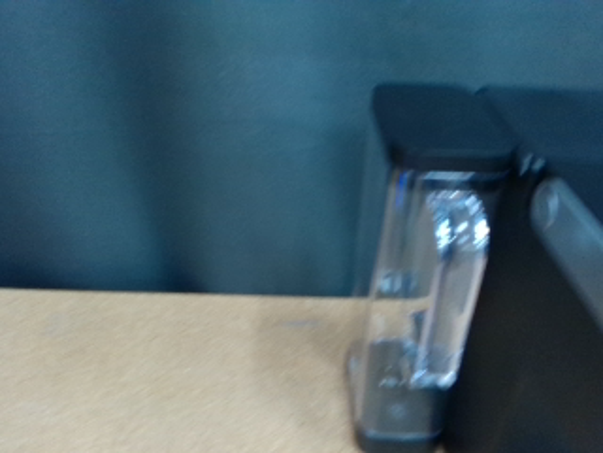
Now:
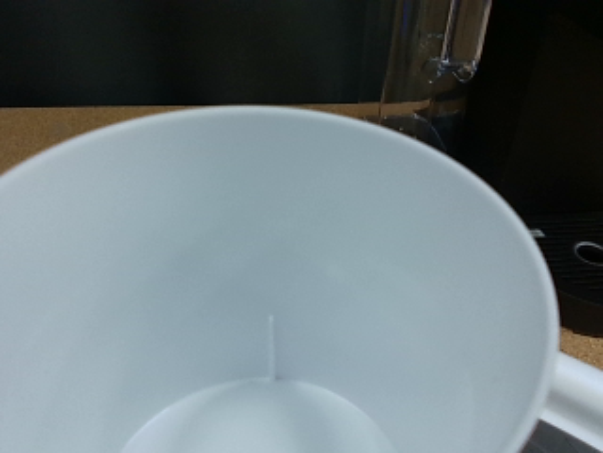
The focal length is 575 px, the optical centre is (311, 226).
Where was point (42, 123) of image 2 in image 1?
[40, 314]
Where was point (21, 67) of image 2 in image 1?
[26, 253]
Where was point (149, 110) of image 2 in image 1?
[147, 301]
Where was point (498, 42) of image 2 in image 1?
[479, 341]
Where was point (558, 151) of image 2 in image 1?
out of view
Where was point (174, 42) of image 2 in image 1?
[175, 238]
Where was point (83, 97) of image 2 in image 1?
[85, 280]
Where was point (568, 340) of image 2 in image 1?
out of view
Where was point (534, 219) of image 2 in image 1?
out of view
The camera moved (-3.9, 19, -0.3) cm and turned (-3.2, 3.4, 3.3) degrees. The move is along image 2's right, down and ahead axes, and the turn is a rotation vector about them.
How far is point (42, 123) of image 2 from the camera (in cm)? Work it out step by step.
In image 1: (40, 314)
Lens distortion: small
Corrected for the turn = (40, 314) rotated by (3.2, -3.4, -3.3) degrees = (4, 300)
Shift in y = 300 - 123 = 177 px
Pixels from centre = 300 - 226 = 74 px
Depth = (focal length × move down - pixels from centre × move ahead) / shift = (575 × 19 - 74 × (-0.3)) / 177 = (10925 - (-22.2)) / 177 = 10947.2 / 177 = 61.8 cm
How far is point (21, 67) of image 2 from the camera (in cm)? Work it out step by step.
In image 1: (26, 253)
Lens distortion: small
Corrected for the turn = (26, 253) rotated by (3.2, -3.4, -3.3) degrees = (-16, 239)
Shift in y = 239 - 67 = 172 px
Pixels from centre = 239 - 226 = 13 px
Depth = (focal length × move down - pixels from centre × move ahead) / shift = (575 × 19 - 13 × (-0.3)) / 172 = (10925 - (-3.9)) / 172 = 10928.9 / 172 = 63.5 cm
